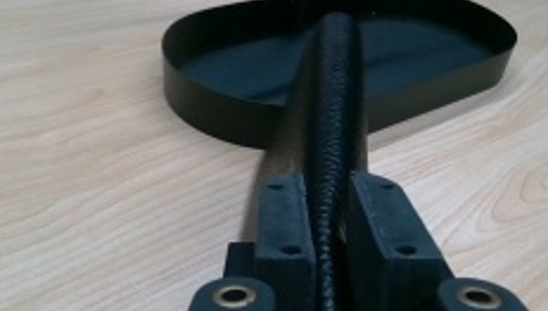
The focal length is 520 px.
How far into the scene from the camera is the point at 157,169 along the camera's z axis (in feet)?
0.91

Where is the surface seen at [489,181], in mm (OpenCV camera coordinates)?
(125, 15, 298)

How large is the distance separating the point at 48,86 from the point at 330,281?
0.29m

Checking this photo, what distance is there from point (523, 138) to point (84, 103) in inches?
11.24

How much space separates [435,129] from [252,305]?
296 mm

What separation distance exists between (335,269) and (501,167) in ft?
0.80

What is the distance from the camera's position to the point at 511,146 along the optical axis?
33.2cm

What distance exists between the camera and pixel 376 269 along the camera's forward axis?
7.9 cm

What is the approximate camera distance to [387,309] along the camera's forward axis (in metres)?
0.08

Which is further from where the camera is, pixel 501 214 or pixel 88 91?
pixel 88 91

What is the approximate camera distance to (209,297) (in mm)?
70

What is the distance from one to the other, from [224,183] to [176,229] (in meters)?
0.04

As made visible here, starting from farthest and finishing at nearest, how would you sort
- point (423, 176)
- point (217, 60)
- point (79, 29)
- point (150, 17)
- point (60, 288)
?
point (150, 17)
point (79, 29)
point (217, 60)
point (423, 176)
point (60, 288)

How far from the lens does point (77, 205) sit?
9.81 inches

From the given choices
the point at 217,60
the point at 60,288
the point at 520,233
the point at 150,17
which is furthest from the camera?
the point at 150,17

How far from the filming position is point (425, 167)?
0.30 metres

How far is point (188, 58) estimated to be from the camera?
0.38 m

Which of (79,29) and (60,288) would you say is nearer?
(60,288)

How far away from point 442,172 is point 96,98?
8.61 inches

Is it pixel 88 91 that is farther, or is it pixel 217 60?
pixel 217 60

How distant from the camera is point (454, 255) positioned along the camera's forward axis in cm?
24.6

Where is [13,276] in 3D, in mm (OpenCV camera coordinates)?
(-108, 50, 210)

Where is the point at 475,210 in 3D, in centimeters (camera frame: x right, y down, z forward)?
(10.9, 3.0, 27.5)
